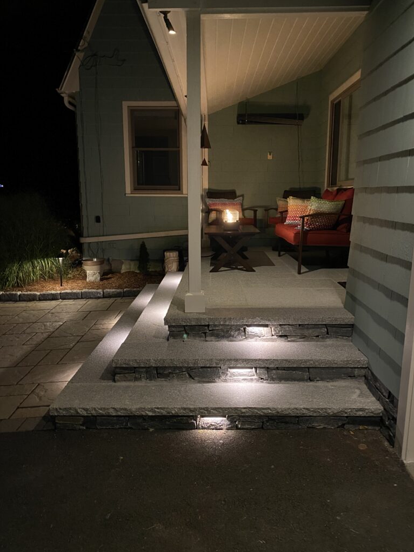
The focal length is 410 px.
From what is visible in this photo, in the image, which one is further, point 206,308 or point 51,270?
point 51,270

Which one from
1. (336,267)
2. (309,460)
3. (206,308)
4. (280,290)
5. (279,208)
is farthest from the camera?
(279,208)

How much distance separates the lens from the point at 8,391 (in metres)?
3.26

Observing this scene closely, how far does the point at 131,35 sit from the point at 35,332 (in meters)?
4.96

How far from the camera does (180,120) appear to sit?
270 inches

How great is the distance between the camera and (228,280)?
15.2 ft

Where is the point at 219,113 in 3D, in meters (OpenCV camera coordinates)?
(0.21, -2.77, 6.95)

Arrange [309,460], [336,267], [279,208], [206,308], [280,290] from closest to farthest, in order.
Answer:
[309,460] → [206,308] → [280,290] → [336,267] → [279,208]

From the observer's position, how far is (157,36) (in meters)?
3.61

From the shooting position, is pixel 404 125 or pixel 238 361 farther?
pixel 238 361

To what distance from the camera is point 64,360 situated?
381 cm

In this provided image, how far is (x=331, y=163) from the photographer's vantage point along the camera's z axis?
6.36 meters

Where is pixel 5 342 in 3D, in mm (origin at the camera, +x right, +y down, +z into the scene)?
(-2116, 697, 4282)

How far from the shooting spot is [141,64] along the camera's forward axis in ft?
21.7

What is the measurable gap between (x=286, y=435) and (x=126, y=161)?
549 cm

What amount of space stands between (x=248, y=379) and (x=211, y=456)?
717 millimetres

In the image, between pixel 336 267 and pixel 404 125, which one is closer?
pixel 404 125

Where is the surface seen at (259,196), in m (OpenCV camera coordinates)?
(0.92, -1.38, 7.12)

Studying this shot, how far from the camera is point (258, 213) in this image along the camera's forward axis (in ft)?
23.5

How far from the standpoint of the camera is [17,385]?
335 centimetres

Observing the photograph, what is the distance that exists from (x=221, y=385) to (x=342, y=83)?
478 centimetres

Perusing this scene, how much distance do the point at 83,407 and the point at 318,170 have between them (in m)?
5.67

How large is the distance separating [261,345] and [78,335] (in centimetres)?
222
